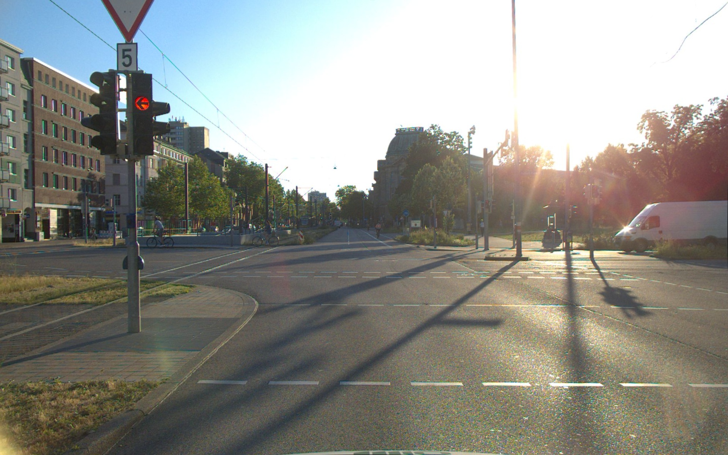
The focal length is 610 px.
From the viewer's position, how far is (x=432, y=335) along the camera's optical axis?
8.50 meters

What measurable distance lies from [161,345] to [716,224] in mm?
35092

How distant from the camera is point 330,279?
17.2 metres

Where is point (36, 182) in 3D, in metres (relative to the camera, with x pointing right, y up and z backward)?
(-39.90, 4.66, -73.16)

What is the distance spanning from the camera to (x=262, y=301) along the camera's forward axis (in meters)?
12.3

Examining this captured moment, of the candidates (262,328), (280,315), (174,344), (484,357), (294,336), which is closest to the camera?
(484,357)

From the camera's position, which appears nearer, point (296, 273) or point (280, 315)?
point (280, 315)

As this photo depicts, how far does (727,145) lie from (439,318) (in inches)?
2360

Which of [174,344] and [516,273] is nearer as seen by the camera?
[174,344]

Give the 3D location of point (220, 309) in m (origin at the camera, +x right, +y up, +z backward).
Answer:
(-2.68, -1.47, -11.01)

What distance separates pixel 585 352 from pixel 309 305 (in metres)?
5.72

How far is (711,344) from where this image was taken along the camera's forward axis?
8.08m

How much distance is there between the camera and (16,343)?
811 centimetres

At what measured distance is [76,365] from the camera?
6630 mm

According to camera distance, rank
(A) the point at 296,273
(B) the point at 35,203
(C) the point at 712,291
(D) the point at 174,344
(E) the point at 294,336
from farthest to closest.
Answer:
(B) the point at 35,203 > (A) the point at 296,273 > (C) the point at 712,291 > (E) the point at 294,336 > (D) the point at 174,344

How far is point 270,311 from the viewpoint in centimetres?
1088

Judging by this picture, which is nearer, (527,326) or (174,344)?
(174,344)

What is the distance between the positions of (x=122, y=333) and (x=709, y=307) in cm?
1078

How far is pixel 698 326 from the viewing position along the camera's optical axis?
31.6 ft

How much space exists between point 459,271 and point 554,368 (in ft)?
43.3

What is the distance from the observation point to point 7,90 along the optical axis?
67349 mm

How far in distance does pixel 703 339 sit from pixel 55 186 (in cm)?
8341

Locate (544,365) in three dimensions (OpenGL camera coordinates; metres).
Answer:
(1.90, -1.46, -6.64)
